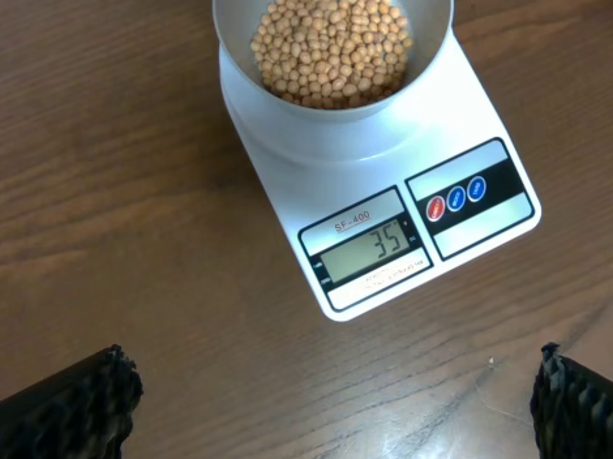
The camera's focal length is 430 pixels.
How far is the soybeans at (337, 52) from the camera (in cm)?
24.9
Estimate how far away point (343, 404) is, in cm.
26.2
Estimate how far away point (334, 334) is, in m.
0.27
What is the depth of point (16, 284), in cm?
26.9
